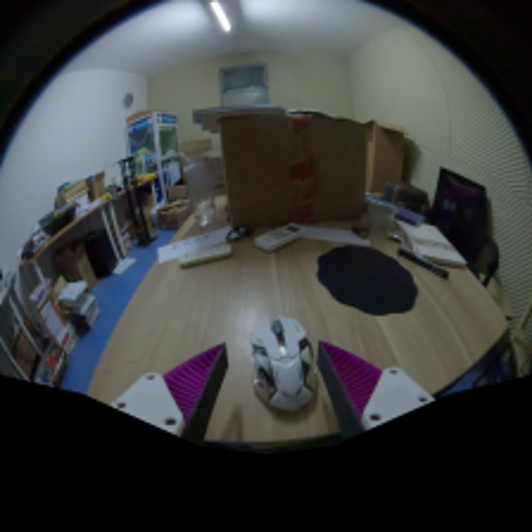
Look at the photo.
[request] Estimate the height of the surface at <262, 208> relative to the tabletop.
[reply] 2.1 in
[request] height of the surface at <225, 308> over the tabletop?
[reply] 0.0 in
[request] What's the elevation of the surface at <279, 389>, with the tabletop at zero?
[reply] 1.2 in
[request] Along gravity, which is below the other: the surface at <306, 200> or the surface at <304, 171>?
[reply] the surface at <306, 200>
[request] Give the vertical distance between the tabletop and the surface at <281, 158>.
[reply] 7.3 in
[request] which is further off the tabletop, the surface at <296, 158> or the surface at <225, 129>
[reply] the surface at <225, 129>
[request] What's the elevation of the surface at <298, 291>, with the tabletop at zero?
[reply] 0.0 in
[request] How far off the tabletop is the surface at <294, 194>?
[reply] 3.4 in
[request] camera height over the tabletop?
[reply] 8.9 in
